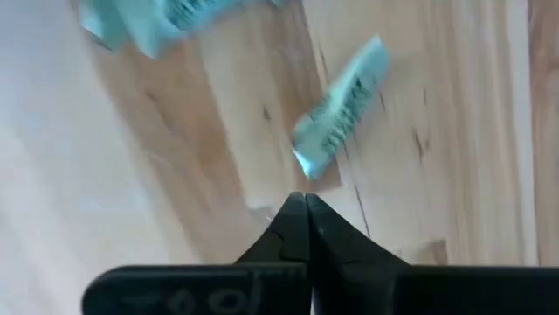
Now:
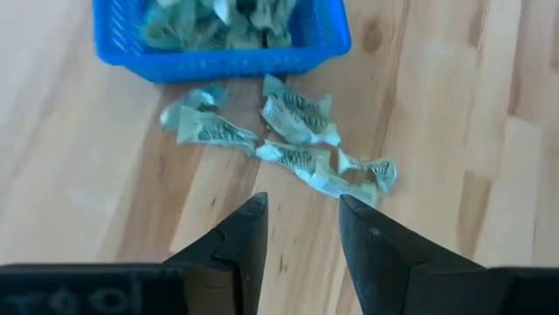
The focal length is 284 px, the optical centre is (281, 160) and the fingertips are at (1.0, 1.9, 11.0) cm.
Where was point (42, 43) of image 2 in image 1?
out of view
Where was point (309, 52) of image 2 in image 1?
out of view
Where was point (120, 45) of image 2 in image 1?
out of view
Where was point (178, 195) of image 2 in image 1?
[211, 136]
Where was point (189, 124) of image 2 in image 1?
[141, 8]
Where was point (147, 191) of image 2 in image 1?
[167, 155]
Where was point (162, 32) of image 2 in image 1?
out of view
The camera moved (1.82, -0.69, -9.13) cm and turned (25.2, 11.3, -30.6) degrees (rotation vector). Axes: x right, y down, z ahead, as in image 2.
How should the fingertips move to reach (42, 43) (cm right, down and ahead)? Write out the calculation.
In image 1: out of view, so can't triangulate
Estimated depth ~ 19.5 cm
Right of the camera ~ -16.7 cm
Down from the camera ~ -8.1 cm
From the fingertips = (right, down, depth) - fingertips = (-16.7, -8.1, 19.5) - (1.0, 1.9, 11.0) = (-17.7, -10.0, 8.5) cm
Between the fingers? no
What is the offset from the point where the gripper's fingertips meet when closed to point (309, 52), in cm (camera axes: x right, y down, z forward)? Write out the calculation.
In image 1: out of view, so can't triangulate
Estimated depth ~ 17.9 cm
Right of the camera = (x - centre x) * depth / focal length = (309 - 281) * 17.9 / 284 = 1.8 cm
Down from the camera = (y - centre y) * depth / focal length = (52 - 160) * 17.9 / 284 = -6.8 cm
From the fingertips = (right, down, depth) - fingertips = (1.8, -6.8, 17.9) - (1.0, 1.9, 11.0) = (0.8, -8.7, 6.9) cm
Between the fingers? no
